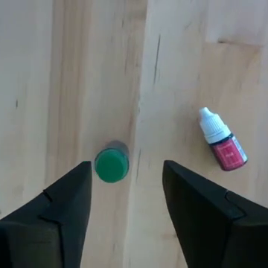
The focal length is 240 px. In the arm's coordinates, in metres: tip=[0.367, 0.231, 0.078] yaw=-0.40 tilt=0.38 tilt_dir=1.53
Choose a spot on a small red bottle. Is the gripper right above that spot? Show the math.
Small red bottle: pixel (222, 140)
Spot straight below the gripper: (136, 155)
Error right in the picture ≈ 0.059 m
Error up in the picture ≈ 0.013 m
Picture right, in the arm's axes = (cos(yaw), sin(yaw)) = (cos(-0.40), sin(-0.40)) = (0.921, -0.389)
Picture up, in the arm's axes = (-sin(yaw), cos(yaw)) = (0.389, 0.921)
Move = error right × picture right + error up × picture up = 0.059 × (0.921, -0.389) + 0.013 × (0.389, 0.921) = (0.059, -0.011) m
Target = tip + move = (0.367, 0.231) + (0.059, -0.011) = (0.426, 0.220) m
Distance to move = √(0.059² + (-0.011)²) = 0.060 m
Lined up (within 0.02 m)? 0.060 ≥ 0.02, so no
